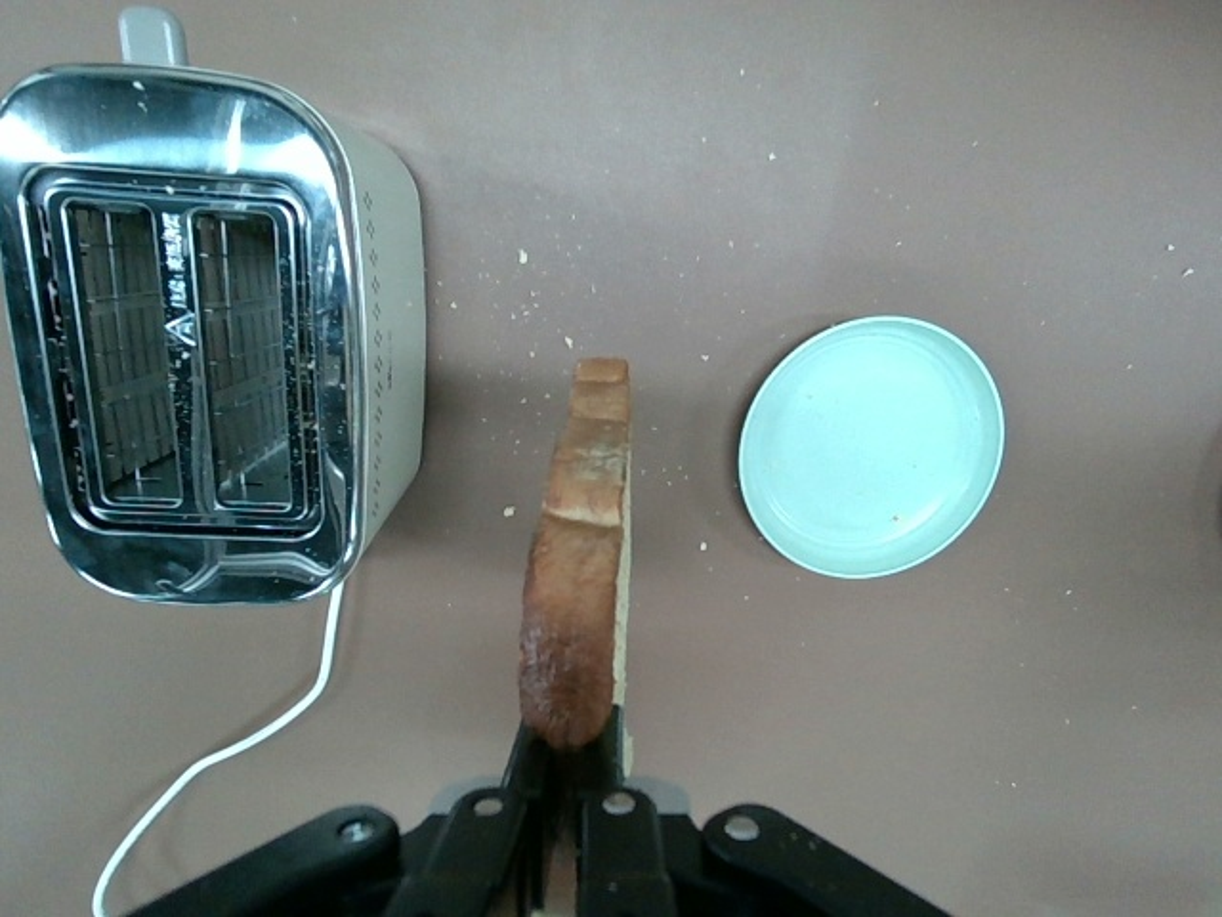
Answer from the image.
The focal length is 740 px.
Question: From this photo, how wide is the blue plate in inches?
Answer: About 7.8 inches, judging by the image.

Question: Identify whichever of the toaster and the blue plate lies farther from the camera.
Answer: The blue plate is further away.

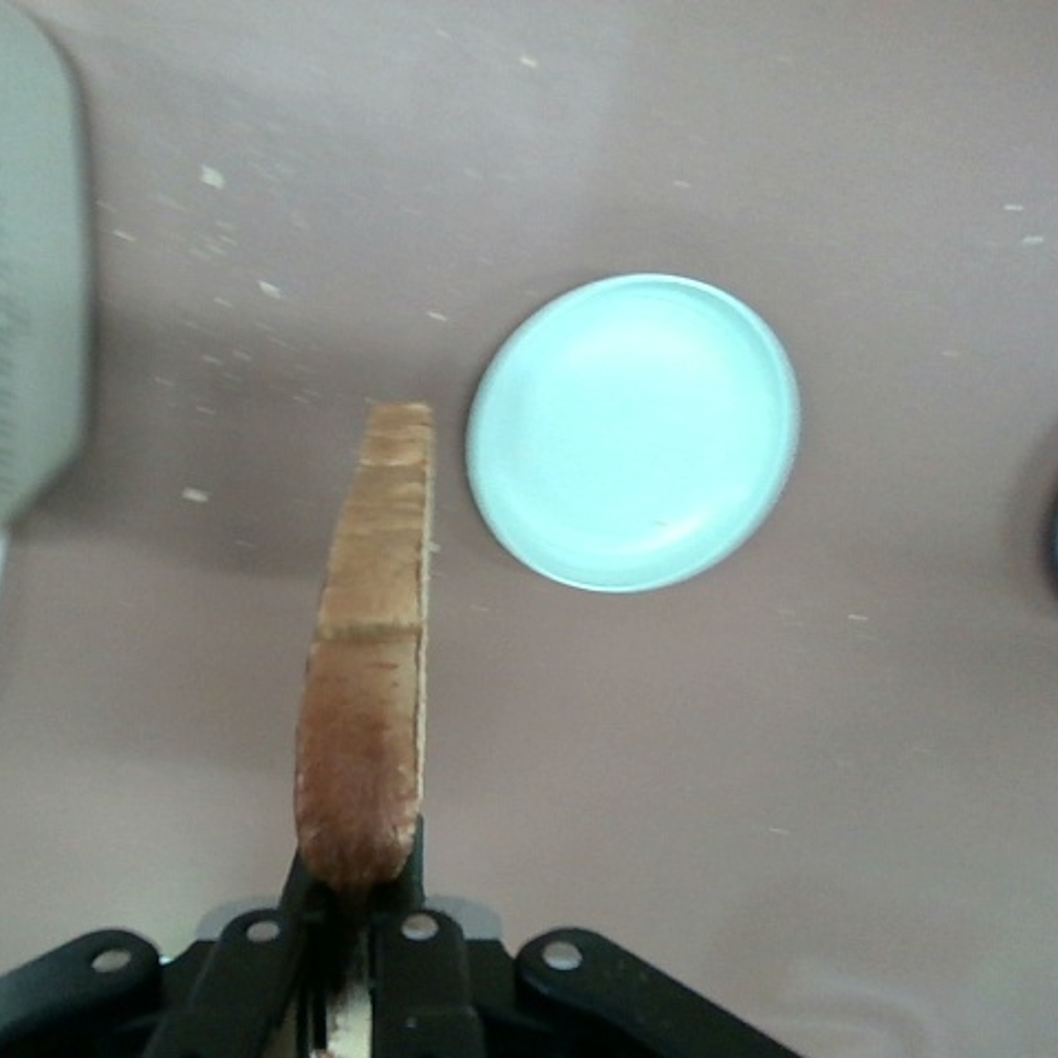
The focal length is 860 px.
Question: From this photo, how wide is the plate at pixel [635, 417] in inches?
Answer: About 8.1 inches, judging by the image.

